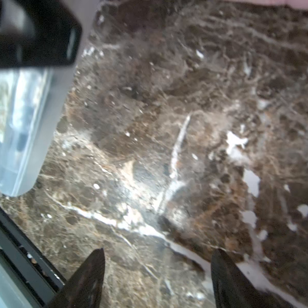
distance, fingertips to the case at (21, 127) (centimetres)	9
